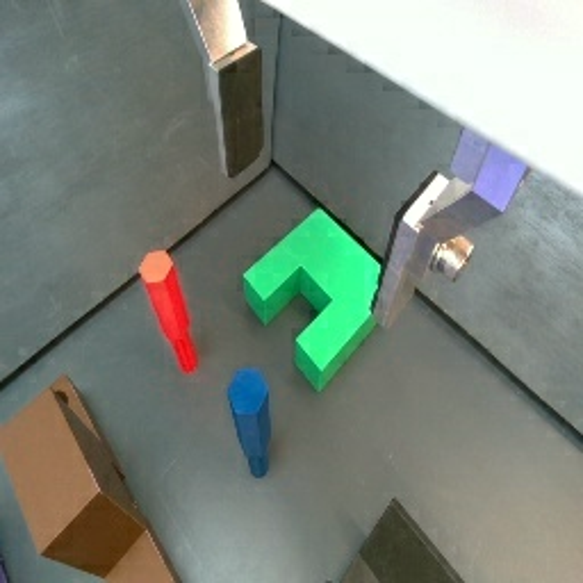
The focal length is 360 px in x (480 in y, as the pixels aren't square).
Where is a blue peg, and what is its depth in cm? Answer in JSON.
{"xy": [251, 424], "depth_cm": 20.0}
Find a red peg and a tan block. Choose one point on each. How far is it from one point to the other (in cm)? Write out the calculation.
Red peg: pixel (169, 308), depth ≈ 24.9 cm
Tan block: pixel (69, 486), depth ≈ 17.3 cm
Difference in the image plane ≈ 6.8 cm
Depth difference = 24.9 − 17.3 = 7.6 cm
Distance = √(difference in the image plane² + depth difference²) = √(6.8² + 7.6²) = 10.2 cm
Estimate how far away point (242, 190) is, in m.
0.420
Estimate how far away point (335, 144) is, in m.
0.393
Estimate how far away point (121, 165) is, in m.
0.340
